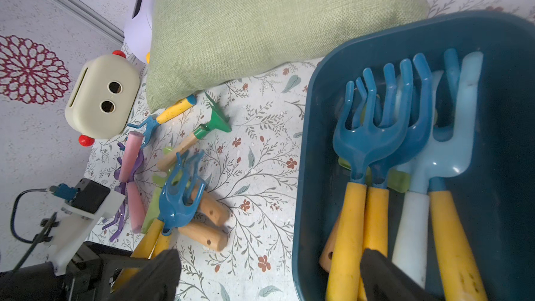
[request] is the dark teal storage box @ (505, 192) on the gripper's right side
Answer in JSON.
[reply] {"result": true}
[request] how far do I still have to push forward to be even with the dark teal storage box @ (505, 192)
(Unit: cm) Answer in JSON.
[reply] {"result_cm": 6.9}
